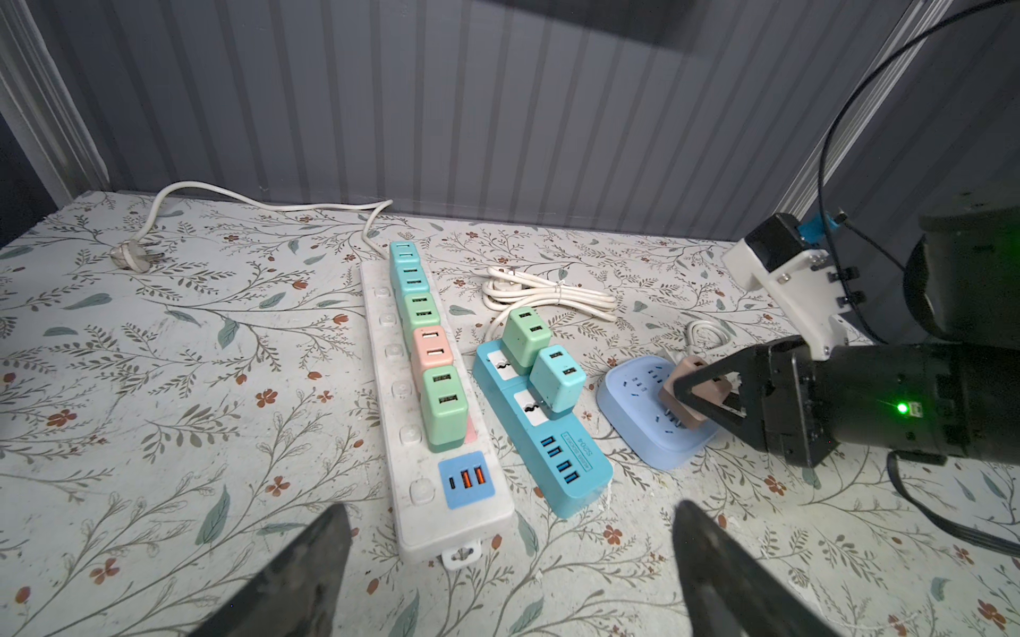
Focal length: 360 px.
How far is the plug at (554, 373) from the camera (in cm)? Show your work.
True span ≈ 4.9 cm
Edge pixels: (538, 352), (576, 403)
Span in the image = √((576 − 538)² + (403 − 352)²) = 64 px
Depth = focal length × true span ÷ span in the image = 360 × 4.9 ÷ 64 = 27.6 cm
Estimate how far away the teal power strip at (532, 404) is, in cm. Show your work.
True span ≈ 15.8 cm
Edge pixels: (495, 340), (590, 502)
Span in the image = √((590 − 495)² + (502 − 340)²) = 188 px
Depth = focal length × true span ÷ span in the image = 360 × 15.8 ÷ 188 = 30.3 cm
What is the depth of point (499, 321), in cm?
41.9
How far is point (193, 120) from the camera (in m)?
0.48
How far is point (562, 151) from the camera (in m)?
0.61
